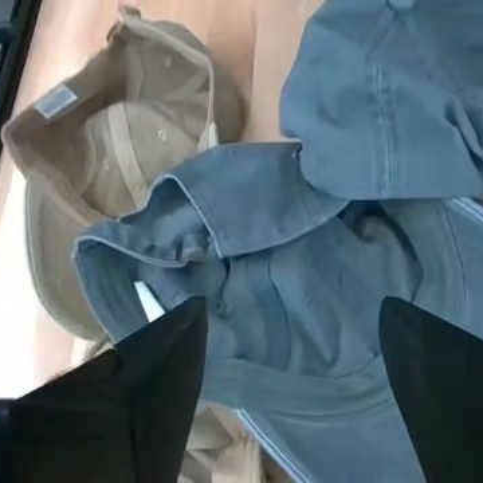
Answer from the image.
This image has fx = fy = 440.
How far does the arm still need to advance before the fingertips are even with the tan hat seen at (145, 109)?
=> 274 mm
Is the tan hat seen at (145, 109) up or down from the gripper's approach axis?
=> up
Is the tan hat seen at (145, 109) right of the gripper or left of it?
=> left
